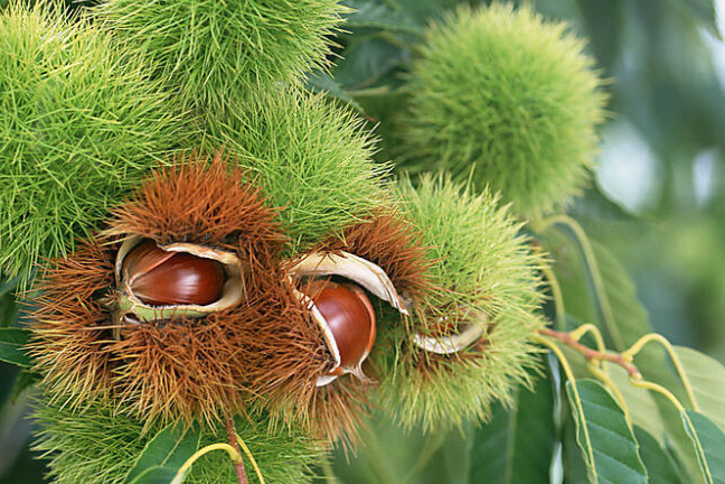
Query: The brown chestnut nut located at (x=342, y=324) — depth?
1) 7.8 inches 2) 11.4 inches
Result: 2
